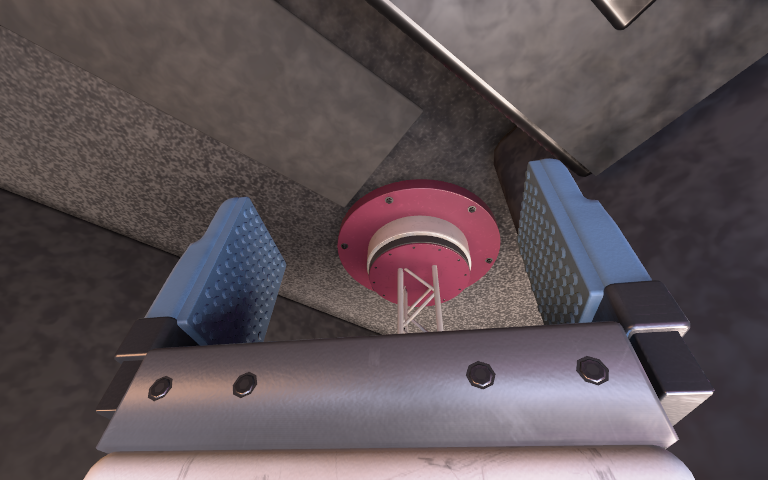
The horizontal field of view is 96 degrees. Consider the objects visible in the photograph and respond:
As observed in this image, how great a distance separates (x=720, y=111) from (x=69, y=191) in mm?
1614

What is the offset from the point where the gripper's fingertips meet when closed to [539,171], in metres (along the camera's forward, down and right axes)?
(-0.025, -0.013, 0.045)

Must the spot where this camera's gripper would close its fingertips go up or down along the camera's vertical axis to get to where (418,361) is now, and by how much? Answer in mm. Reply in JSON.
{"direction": "down", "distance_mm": 29}

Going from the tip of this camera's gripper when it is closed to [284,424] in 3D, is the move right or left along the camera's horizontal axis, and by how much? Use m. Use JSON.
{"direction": "left", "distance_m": 0.019}

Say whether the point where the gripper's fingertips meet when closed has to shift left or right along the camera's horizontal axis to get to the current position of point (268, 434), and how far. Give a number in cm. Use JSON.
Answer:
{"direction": "left", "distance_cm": 2.1}

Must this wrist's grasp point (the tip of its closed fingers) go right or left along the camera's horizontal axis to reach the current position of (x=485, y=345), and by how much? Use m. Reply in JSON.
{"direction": "right", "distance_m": 0.016}

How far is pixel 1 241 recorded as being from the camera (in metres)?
1.031

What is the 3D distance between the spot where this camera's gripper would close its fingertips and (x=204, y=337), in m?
0.071

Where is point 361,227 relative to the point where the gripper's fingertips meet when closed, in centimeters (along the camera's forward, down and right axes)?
(101.0, -3.3, -7.5)

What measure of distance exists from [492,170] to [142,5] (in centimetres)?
92.2

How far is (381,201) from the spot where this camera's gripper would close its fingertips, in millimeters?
937

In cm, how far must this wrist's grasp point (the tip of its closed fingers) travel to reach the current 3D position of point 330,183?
94.8

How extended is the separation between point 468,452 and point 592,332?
0.030 meters

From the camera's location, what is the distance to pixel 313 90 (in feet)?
2.801

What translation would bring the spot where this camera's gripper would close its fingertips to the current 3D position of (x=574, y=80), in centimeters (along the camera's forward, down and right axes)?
(28.5, -18.2, 22.5)

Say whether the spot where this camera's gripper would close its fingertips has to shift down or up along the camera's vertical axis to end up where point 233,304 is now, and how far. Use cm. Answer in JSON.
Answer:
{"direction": "down", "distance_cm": 2.7}

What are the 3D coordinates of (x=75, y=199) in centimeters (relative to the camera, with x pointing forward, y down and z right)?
(115.2, -13.3, -101.6)

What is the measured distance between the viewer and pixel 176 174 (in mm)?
1069

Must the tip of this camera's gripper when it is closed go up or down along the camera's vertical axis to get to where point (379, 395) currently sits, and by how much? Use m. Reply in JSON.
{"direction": "down", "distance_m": 0.034}

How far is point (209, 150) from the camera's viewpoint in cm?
100.5
